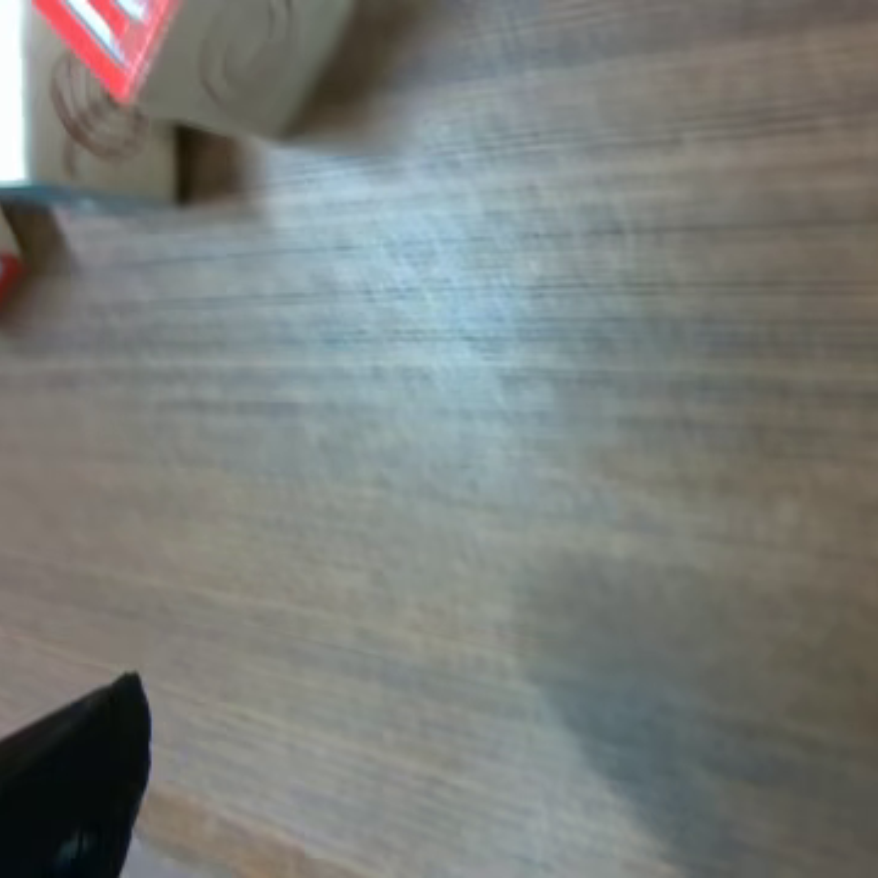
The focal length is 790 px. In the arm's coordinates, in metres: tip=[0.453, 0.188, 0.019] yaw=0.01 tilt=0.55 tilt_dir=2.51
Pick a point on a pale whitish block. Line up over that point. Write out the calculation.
Pale whitish block: pixel (37, 137)
Spot straight below the gripper: (618, 643)
Error right in the image ≈ -0.092 m
Error up in the image ≈ 0.079 m
Image right, in the arm's axes = (cos(yaw), sin(yaw)) = (cos(0.01), sin(0.01)) = (1.000, 0.010)
Image up, in the arm's axes = (-sin(yaw), cos(yaw)) = (-0.010, 1.000)
Move = error right * image right + error up * image up = -0.092 * (1.000, 0.010) + 0.079 * (-0.010, 1.000) = (-0.093, 0.078) m
Target = tip + move = (0.453, 0.188) + (-0.093, 0.078) = (0.360, 0.266) m
Length of the move = sqrt((-0.093)^2 + 0.078^2) = 0.121 m
Lined up before the move (within 0.02 m)? 0.121 >= 0.02, so no
